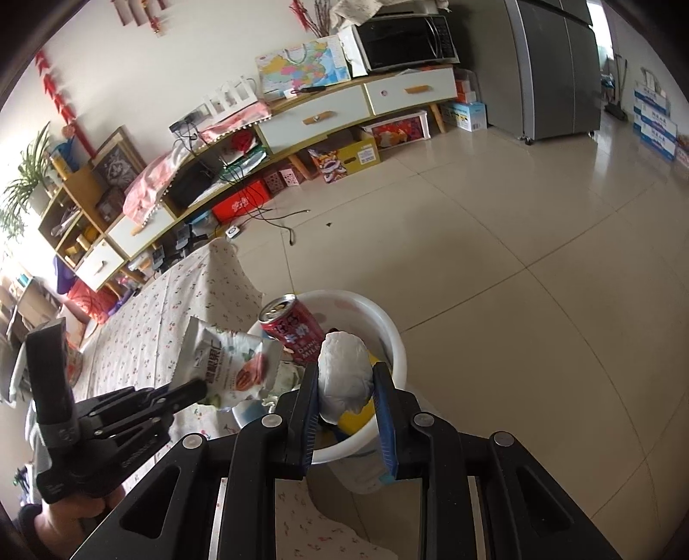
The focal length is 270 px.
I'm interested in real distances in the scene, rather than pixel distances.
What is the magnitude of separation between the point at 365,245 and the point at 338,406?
2.310ft

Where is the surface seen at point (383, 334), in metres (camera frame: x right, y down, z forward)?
(0.039, 0.032, 0.272)

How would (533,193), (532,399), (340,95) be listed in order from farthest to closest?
(340,95) > (533,193) > (532,399)

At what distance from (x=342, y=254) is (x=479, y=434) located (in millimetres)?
598

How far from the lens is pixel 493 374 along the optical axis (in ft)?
1.501

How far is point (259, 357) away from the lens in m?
0.203

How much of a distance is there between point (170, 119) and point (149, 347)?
1.236 metres

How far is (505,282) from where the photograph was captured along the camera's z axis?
559 mm

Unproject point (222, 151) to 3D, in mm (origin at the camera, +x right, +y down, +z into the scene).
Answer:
(-577, -706, 996)

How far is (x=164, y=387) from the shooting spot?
7.09 inches

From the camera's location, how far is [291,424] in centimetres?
7.6

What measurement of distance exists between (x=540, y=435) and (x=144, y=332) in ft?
2.436

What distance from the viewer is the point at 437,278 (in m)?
0.629

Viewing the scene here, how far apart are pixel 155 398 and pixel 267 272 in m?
0.716

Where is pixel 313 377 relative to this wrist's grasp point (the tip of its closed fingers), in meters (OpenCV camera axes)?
(-0.015, -0.005, -0.021)

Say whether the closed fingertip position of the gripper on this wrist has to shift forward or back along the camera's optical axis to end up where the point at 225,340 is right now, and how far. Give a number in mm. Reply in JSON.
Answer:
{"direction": "forward", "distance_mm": 85}

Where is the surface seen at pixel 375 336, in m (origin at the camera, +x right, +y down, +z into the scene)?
(0.034, 0.039, 0.308)

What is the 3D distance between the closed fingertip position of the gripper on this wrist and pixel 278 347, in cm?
10.2

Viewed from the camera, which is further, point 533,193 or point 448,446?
point 533,193

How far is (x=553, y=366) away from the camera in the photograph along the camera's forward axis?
1.358ft

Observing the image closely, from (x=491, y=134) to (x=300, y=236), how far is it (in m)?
1.114

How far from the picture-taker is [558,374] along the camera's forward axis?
1.314 feet

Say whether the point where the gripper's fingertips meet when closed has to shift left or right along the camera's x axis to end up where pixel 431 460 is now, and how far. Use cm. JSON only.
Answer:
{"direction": "right", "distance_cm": 2.1}

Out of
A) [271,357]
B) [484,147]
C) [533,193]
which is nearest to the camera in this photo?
[271,357]

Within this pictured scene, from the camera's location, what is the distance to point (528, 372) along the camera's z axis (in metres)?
0.431

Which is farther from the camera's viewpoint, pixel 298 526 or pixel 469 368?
pixel 469 368
